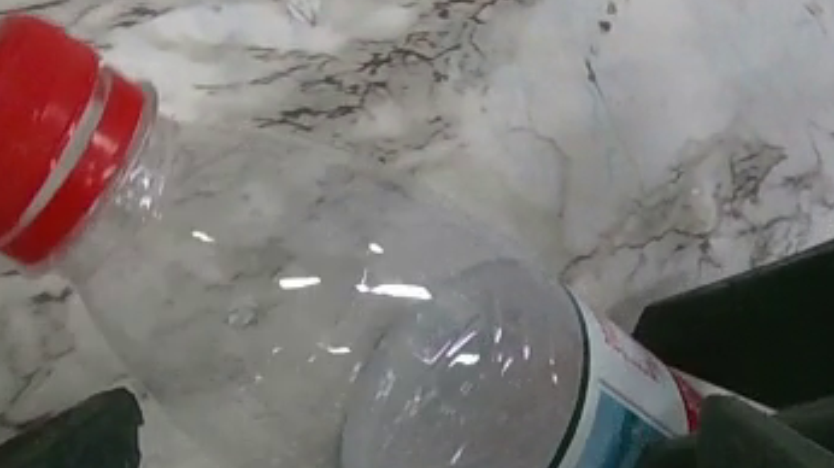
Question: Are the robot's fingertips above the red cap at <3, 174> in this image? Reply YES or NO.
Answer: NO.

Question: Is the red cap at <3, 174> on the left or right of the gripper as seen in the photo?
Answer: Left, that's it.

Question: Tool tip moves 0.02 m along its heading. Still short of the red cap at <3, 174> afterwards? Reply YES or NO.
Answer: NO

